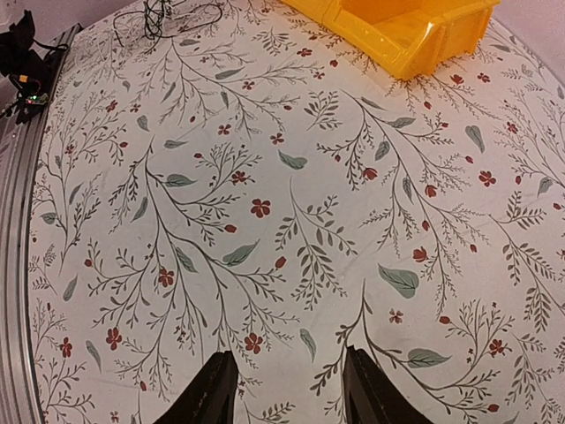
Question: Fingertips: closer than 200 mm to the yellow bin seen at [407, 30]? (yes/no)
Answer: no

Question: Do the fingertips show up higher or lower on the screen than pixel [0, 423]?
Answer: higher

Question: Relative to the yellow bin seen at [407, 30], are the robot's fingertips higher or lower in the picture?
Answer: lower

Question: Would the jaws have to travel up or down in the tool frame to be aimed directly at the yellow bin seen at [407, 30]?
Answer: up

